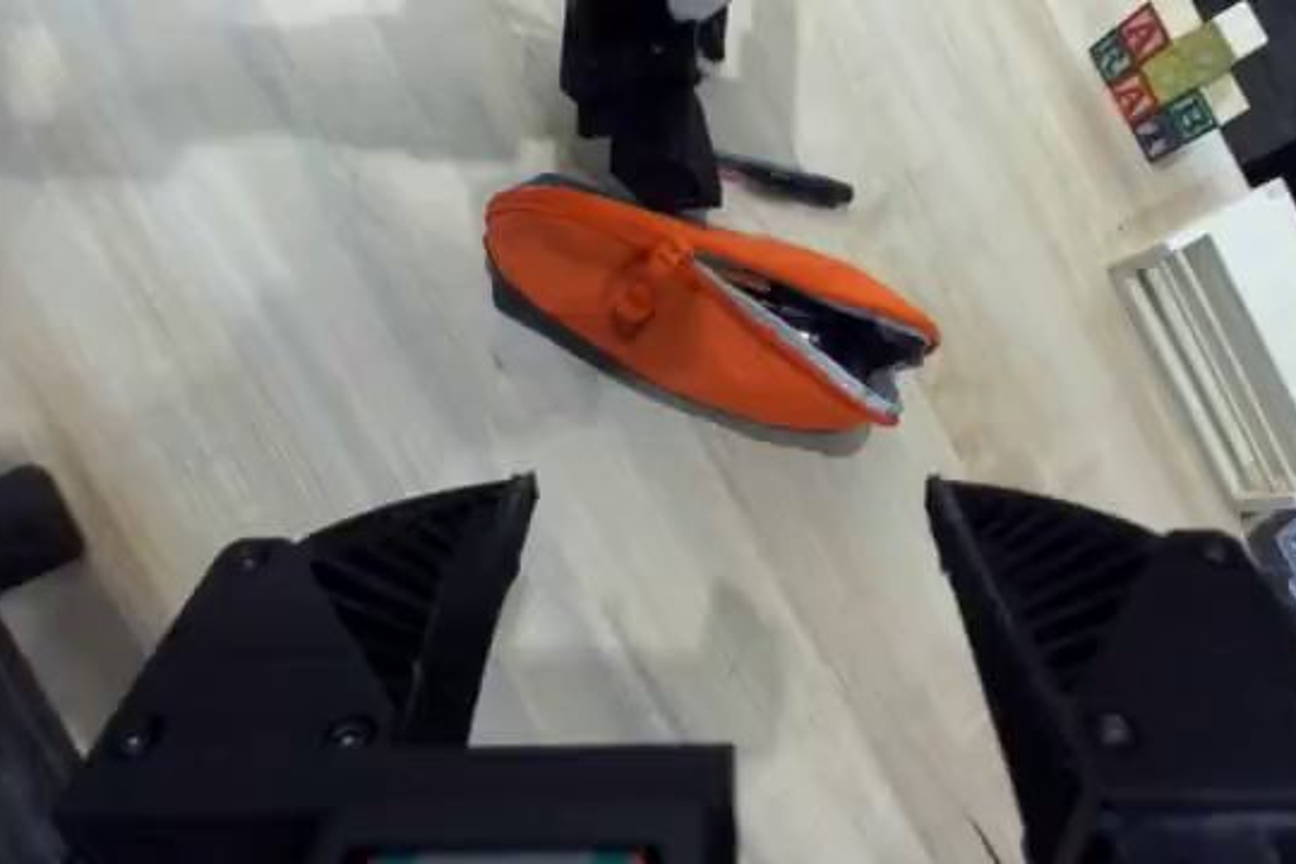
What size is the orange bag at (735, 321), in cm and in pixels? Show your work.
Real span ≈ 21.0 cm
Endpoints: (486, 244), (894, 371)
Span in the image = √((894 − 486)² + (371 − 244)²) = 427 px
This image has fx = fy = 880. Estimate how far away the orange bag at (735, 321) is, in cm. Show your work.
Depth = focal length × real span / span in the image = 880 × 21.0 / 427 = 43.3 cm
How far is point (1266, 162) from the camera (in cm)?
146.6
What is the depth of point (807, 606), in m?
0.486
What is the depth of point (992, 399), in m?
0.539
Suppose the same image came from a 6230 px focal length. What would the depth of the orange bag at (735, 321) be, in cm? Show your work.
Depth = focal length × real span / span in the image = 6230 × 21.0 / 427 = 306.4 cm
